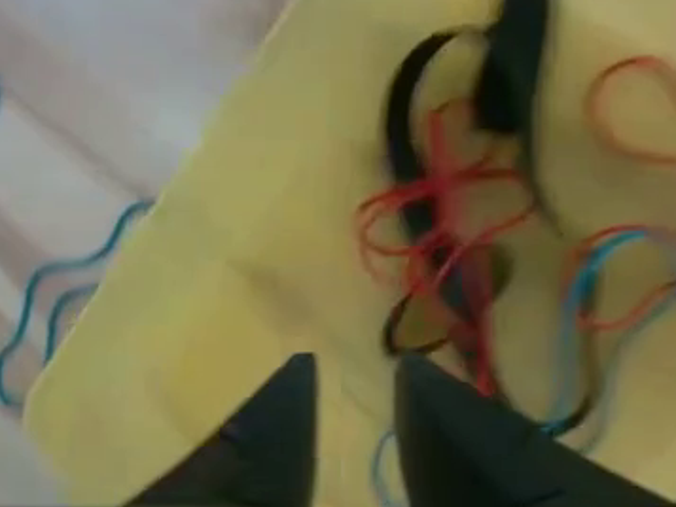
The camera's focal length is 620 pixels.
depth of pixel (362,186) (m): 0.25
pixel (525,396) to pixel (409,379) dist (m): 0.14
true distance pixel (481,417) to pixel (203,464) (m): 0.04
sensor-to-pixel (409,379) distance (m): 0.10
